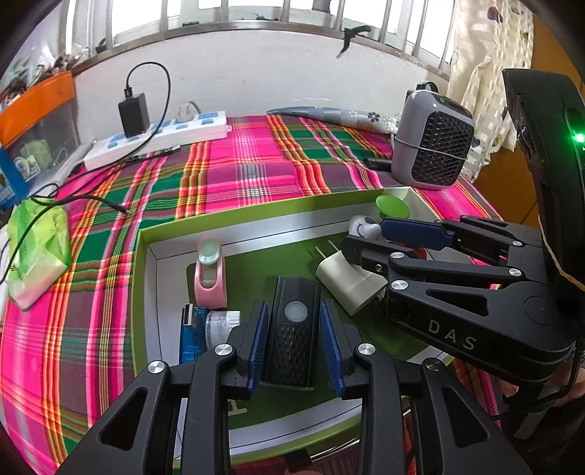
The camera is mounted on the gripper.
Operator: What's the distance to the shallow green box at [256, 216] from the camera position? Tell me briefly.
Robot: 16.0 cm or so.
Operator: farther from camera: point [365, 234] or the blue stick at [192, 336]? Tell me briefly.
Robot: I think point [365, 234].
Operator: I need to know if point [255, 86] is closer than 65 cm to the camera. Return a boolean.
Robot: true
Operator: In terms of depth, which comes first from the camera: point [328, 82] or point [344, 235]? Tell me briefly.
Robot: Point [344, 235], by the look of it.
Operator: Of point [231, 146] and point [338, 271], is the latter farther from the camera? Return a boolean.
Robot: false
